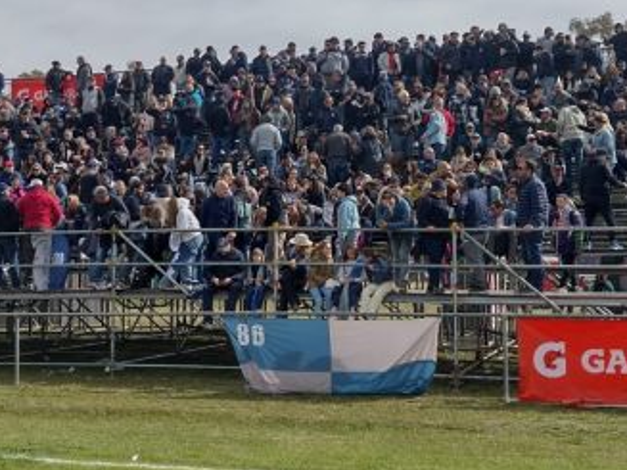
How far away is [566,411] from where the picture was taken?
15.6 meters

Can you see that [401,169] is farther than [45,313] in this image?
Yes

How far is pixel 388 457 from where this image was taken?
12.2m

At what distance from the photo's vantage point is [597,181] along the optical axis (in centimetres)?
1886

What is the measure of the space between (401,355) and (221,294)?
4.18 meters

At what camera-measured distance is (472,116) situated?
2553 centimetres

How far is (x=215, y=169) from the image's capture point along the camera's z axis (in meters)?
26.5

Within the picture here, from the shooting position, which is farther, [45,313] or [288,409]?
[45,313]

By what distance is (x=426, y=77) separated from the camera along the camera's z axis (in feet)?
90.5

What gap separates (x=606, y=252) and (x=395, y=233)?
3.19 metres

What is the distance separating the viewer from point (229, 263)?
17876 millimetres

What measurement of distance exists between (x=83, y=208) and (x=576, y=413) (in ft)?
34.9

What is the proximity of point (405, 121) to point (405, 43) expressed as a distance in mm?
3050

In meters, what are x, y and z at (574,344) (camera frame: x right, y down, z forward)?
(3.35, 1.40, 15.95)

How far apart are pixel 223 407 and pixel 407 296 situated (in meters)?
3.36

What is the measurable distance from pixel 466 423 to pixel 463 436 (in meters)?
0.89

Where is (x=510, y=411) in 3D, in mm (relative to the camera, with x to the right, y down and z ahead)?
(2487, 2222, 15640)

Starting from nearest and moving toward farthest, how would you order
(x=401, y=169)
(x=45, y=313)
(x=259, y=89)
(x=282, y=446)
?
(x=282, y=446), (x=45, y=313), (x=401, y=169), (x=259, y=89)

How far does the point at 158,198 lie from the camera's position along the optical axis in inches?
806

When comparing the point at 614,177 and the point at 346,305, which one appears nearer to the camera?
the point at 346,305

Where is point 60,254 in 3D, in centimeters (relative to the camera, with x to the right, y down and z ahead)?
(-416, 31, 2008)

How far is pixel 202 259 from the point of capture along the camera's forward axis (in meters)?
19.4

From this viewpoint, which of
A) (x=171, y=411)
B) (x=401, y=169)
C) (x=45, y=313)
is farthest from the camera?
(x=401, y=169)
